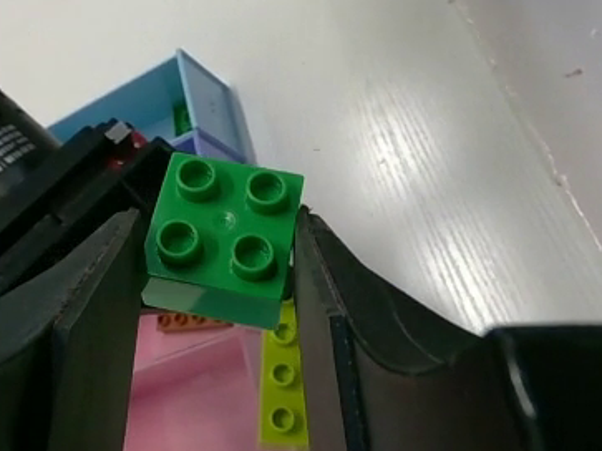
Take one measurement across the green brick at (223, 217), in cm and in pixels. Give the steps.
Real size ≈ 3.4 cm
Edge pixels: (206, 315), (234, 163)
Apparent size = sqrt((234 - 206)^2 + (315 - 163)^2) = 155 px
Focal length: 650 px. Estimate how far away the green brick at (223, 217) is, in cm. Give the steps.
Depth = focal length * real size / apparent size = 650 * 3.4 / 155 = 14.3 cm
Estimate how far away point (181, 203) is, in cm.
14.3
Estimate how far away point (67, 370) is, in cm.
8.2
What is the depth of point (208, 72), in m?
0.54
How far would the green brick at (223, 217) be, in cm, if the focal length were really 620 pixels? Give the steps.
Depth = focal length * real size / apparent size = 620 * 3.4 / 155 = 13.6 cm
